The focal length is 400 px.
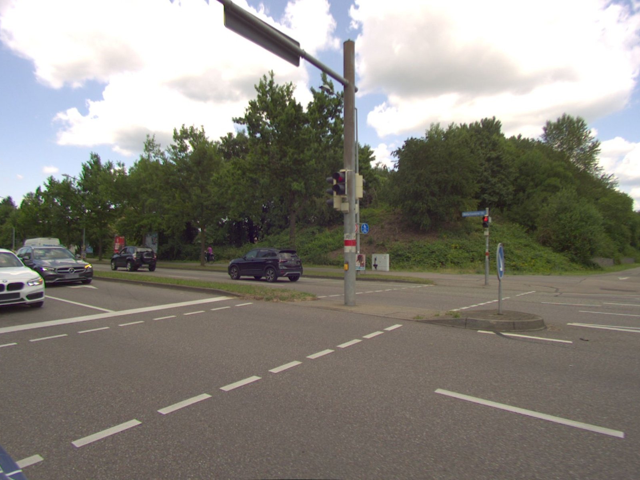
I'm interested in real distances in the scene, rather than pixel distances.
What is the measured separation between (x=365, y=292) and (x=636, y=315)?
7.11 metres

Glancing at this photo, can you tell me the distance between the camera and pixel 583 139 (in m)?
46.0

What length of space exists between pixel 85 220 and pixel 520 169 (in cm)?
5066

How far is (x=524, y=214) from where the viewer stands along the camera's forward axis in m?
41.9

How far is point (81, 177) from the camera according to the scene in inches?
1727

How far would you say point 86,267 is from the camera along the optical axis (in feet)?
47.8

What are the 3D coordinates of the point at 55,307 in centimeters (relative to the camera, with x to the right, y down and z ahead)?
(-612, 152, 889)

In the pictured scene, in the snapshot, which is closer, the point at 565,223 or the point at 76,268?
the point at 76,268

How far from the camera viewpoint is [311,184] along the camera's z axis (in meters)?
23.5

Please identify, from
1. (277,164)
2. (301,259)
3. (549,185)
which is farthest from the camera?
(549,185)

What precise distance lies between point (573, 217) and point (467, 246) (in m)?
11.2

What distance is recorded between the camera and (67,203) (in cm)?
4927

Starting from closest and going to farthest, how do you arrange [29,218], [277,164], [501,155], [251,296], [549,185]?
[251,296]
[277,164]
[501,155]
[549,185]
[29,218]

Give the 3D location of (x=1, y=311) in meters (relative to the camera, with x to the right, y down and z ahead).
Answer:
(-7.00, 1.54, 8.40)

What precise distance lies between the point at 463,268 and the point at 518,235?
12.0 m

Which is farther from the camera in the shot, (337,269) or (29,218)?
(29,218)

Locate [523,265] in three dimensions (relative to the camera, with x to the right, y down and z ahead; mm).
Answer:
(14080, 1682, 28514)

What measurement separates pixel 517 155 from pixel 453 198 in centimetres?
2211

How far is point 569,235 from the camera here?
34526 millimetres

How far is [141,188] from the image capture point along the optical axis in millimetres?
35747

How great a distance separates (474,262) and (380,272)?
7587 mm

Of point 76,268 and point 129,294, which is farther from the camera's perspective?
point 76,268

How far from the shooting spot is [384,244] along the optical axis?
32842 millimetres
